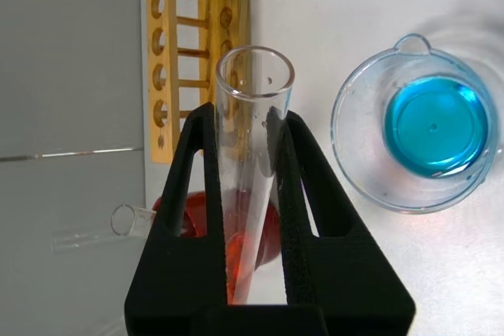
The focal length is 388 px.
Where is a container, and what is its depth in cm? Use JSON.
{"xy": [415, 125], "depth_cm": 23.7}
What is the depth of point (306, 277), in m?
0.075
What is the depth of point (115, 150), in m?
0.513
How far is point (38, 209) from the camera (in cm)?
45.8
